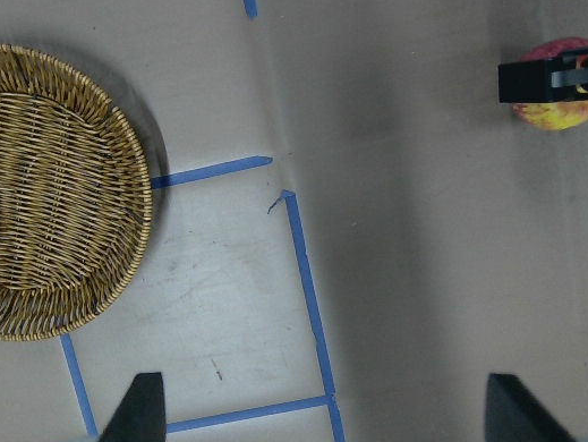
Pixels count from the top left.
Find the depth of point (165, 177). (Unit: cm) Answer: The depth is 46.5 cm.
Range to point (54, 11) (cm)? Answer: Estimated at 44.0 cm.
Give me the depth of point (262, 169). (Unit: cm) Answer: It's 46.6 cm away.
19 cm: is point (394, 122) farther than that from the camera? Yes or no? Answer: yes
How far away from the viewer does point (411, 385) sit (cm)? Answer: Its depth is about 50.1 cm.
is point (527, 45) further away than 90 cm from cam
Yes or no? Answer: no
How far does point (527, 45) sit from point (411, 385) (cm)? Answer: 31.9 cm or so.
